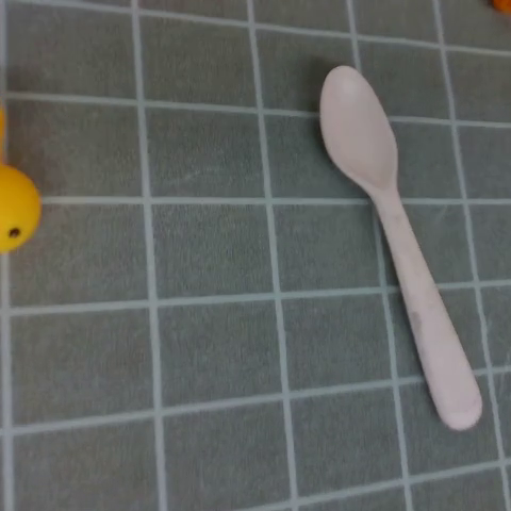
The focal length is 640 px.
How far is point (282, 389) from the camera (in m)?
0.258
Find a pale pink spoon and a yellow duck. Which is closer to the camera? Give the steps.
Pale pink spoon: pixel (396, 240), depth ≈ 28.1 cm
Yellow duck: pixel (16, 208), depth ≈ 21.1 cm
Depths: 21.1 < 28.1
Closer to the camera: yellow duck
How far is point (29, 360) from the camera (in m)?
0.225
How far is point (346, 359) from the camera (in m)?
0.271
